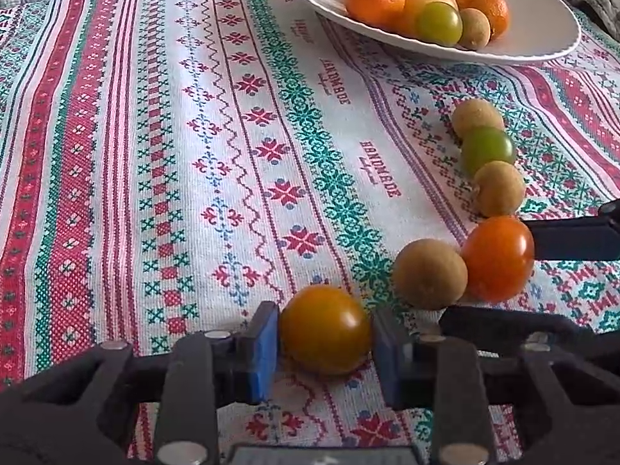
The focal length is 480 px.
### Suppose wrapping paper unrolled sideways across the frame reached the green tomato at <486, 145> first and the amber tomato at <322, 327> second. Which edge, right or left, did it start at?
right

### If the amber tomato at <322, 327> and the green tomato at <486, 145> are sorted by x with reverse=True, which ends up last, the amber tomato at <322, 327> or the green tomato at <486, 145>?
the amber tomato

### If you stood beside the camera facing the same way as the lens, which side is the white plate at <543, 29> on, right or left?
right

